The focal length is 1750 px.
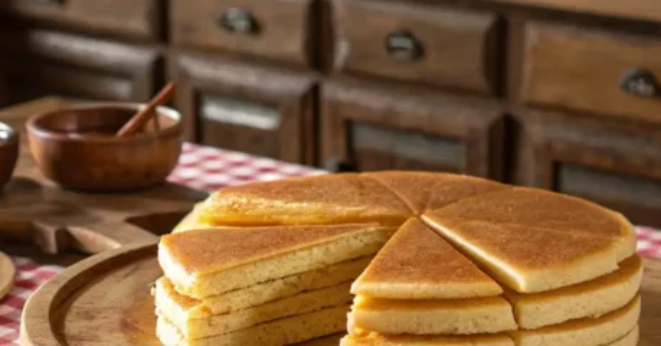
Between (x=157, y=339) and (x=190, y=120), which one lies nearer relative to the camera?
(x=157, y=339)

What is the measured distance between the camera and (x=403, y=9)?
2.95m

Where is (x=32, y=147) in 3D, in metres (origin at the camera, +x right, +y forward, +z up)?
(-0.29, 1.71, 0.02)

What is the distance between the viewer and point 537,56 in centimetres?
280

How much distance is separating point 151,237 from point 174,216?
110mm

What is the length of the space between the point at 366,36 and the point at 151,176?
135 centimetres

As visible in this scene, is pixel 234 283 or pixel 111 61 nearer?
pixel 234 283

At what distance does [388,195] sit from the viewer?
1358 millimetres

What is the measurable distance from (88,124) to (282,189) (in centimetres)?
45

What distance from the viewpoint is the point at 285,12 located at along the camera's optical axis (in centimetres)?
311

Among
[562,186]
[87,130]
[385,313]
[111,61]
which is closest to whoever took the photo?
[385,313]

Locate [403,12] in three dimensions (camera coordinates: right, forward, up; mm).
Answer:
(123, 2952, 270)

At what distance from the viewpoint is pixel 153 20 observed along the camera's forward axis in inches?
131

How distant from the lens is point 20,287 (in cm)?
146

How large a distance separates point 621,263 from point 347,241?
0.63ft

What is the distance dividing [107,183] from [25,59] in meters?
1.99

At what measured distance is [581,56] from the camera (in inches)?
108

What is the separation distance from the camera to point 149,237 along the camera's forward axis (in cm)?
154

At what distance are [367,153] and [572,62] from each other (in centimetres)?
47

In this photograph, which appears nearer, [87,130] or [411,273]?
[411,273]

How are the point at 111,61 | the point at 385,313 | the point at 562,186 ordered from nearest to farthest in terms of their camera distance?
1. the point at 385,313
2. the point at 562,186
3. the point at 111,61

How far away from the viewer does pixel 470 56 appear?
9.45ft

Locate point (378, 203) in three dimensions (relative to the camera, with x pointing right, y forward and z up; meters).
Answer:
(0.04, 1.33, -0.02)
